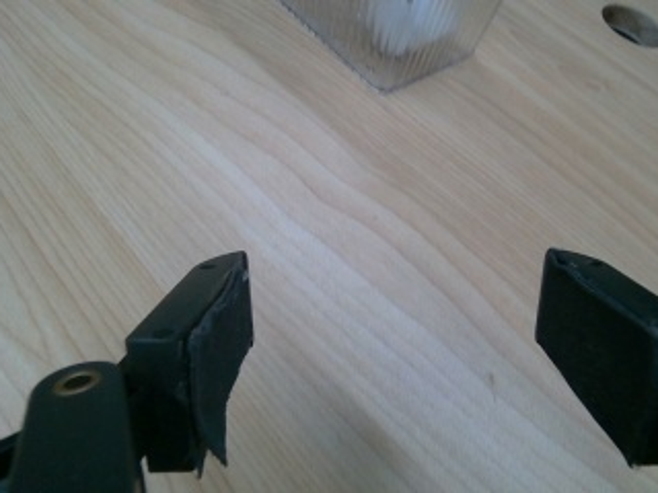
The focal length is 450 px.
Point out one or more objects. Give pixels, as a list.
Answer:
- clear container [397,40]

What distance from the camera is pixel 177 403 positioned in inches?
2.70

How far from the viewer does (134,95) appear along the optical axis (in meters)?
0.197

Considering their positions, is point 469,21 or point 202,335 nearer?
point 202,335

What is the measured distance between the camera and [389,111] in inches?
8.49

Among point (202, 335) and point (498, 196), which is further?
point (498, 196)

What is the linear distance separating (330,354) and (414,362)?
3.0cm

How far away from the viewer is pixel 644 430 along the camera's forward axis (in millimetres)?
67

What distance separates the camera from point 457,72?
0.787 feet

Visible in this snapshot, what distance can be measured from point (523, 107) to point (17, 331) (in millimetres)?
242

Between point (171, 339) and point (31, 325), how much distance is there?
0.343 ft

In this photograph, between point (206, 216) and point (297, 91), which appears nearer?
point (206, 216)

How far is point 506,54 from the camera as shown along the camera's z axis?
0.840 feet

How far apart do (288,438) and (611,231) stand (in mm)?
171

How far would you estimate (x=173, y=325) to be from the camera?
0.070m

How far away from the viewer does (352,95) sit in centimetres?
21.8

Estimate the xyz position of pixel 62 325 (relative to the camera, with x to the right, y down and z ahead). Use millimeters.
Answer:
(-83, 25, 145)

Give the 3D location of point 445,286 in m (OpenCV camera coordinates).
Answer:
(0.046, 0.016, 0.173)
